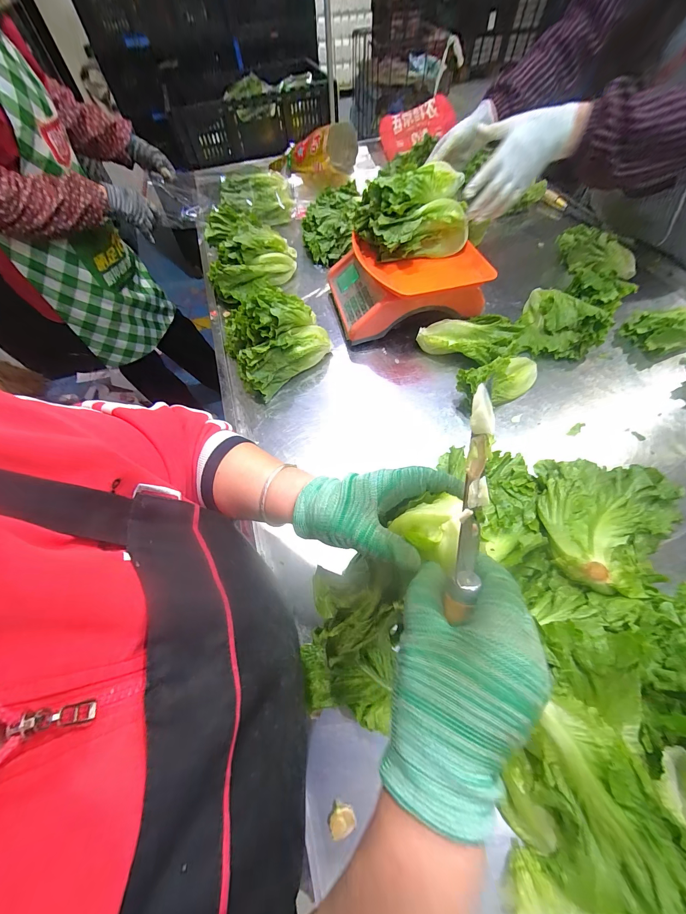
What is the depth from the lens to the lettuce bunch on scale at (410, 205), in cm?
59.2
